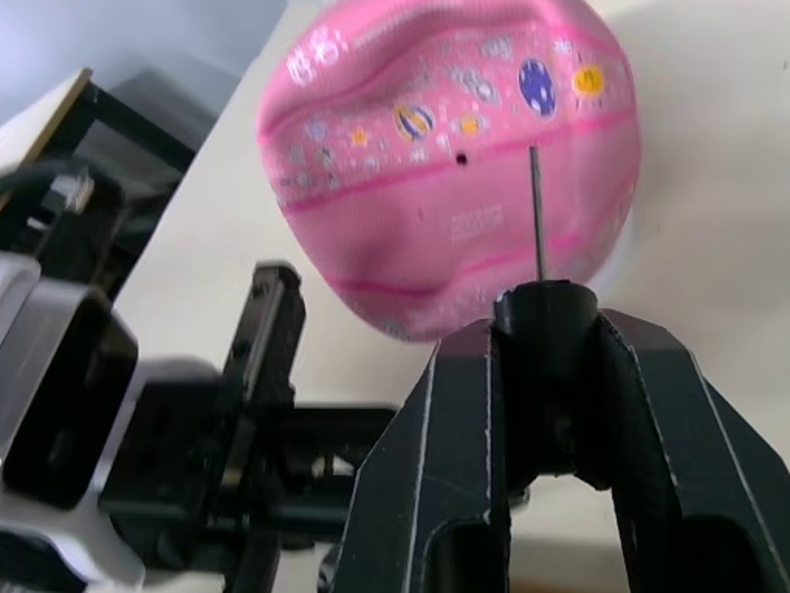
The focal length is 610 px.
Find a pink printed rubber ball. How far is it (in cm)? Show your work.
Location: (456, 130)
Endpoints: (279, 205), (631, 71)
Span in pixels = sqrt((631 - 279)^2 + (205 - 71)^2) = 377 px
Physical span: about 16.2 cm
Depth = focal length * physical span / span in pixels = 610 * 16.2 / 377 = 26.2 cm
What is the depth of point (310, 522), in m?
0.151
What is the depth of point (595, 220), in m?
0.232
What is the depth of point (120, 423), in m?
0.152
